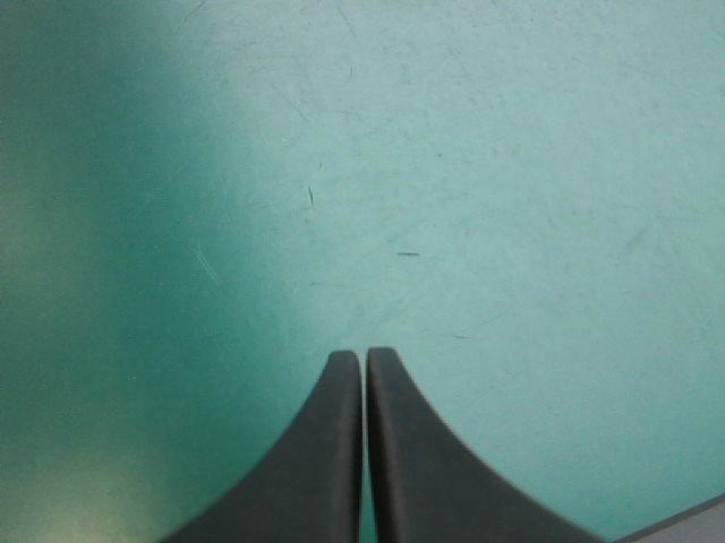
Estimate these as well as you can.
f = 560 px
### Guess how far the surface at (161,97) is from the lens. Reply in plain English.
The estimated depth of the surface at (161,97) from the camera is 26.5 centimeters.

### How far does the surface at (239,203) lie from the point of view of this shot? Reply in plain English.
The surface at (239,203) sits 24.9 centimeters from the camera.

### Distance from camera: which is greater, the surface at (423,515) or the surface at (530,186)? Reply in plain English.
For the surface at (423,515) versus the surface at (530,186), the deeper object is the surface at (530,186).

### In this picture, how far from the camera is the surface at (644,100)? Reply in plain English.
The z-distance from the camera to the surface at (644,100) is 27.6 centimeters.

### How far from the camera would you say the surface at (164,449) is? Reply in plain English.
As far as I can tell, the surface at (164,449) is 21.2 centimeters from the camera.

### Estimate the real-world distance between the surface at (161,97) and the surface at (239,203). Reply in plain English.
The estimated distance from the surface at (239,203) to the surface at (161,97) is 6.7 centimeters.

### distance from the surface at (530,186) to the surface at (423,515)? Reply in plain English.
The segment joining the surface at (530,186) and the surface at (423,515) has a length of 21.3 centimeters.

